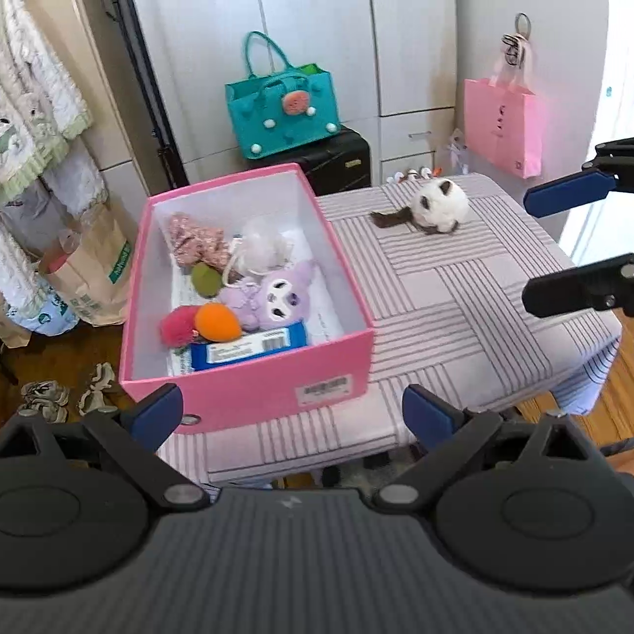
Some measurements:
**Question:** If x were measured leftward from the right edge, which of the orange ball seen at (217, 322) and the image centre would have the higher x, the object or the centre?
**Answer:** The object

**Question:** Turning the photo upside down by spinning it 180 degrees, on which side would the red pompom appear, right or left?
**Answer:** Right

